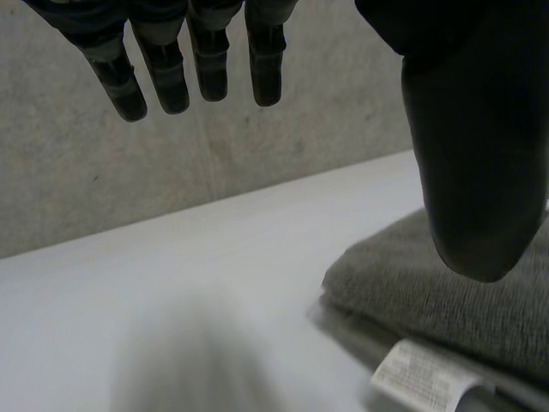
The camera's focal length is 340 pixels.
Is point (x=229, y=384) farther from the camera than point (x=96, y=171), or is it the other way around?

point (x=96, y=171)

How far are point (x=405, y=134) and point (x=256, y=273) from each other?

approximately 689 mm

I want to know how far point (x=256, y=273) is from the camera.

approximately 360 mm

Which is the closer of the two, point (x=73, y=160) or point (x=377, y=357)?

point (x=377, y=357)

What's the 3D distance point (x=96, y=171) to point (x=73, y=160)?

approximately 40 mm

